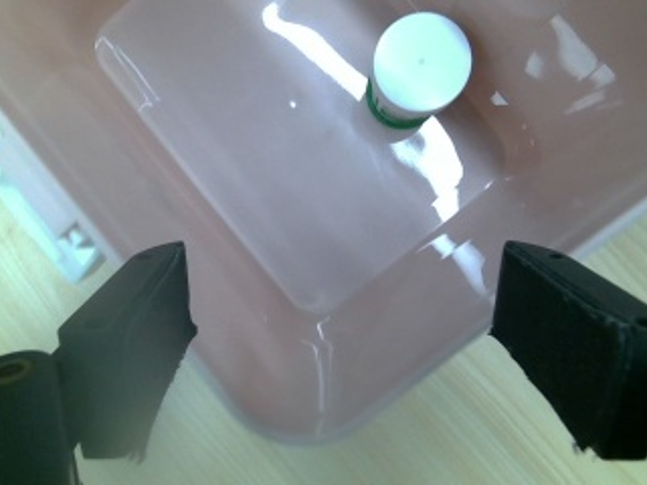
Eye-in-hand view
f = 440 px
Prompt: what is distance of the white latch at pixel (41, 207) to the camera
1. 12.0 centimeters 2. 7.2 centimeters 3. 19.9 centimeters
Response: 1. 12.0 centimeters

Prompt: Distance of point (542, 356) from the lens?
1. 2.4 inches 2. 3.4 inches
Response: 2. 3.4 inches

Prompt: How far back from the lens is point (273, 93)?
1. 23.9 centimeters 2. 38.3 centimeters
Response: 1. 23.9 centimeters

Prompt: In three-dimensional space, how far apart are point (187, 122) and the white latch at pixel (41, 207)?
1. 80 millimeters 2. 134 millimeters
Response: 2. 134 millimeters

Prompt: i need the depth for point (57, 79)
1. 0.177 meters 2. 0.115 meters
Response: 1. 0.177 meters

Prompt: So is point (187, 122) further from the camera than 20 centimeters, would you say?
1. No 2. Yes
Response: 2. Yes

